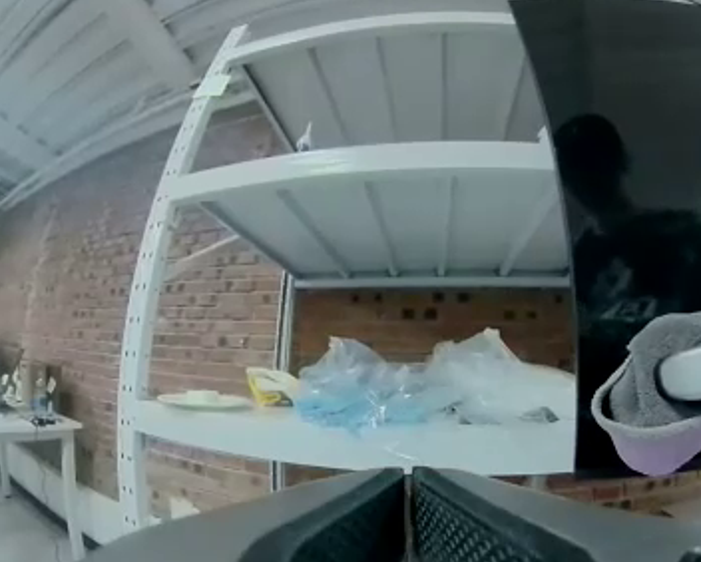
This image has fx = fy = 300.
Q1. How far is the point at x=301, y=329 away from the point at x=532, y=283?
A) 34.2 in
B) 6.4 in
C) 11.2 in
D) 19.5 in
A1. A)

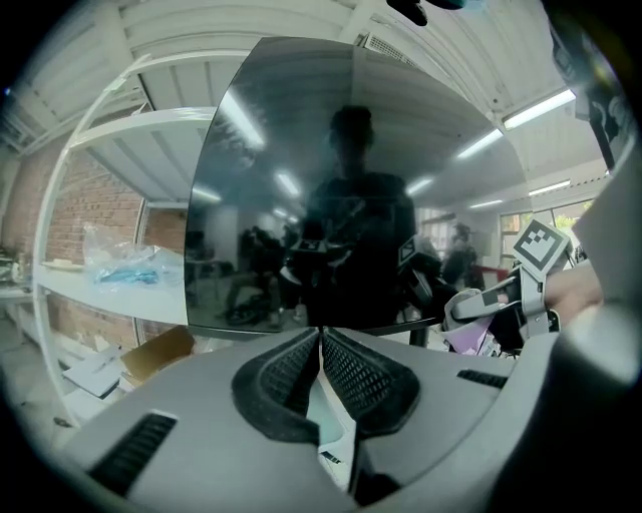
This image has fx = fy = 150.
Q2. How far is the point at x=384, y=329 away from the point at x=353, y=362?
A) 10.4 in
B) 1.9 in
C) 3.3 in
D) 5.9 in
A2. D)

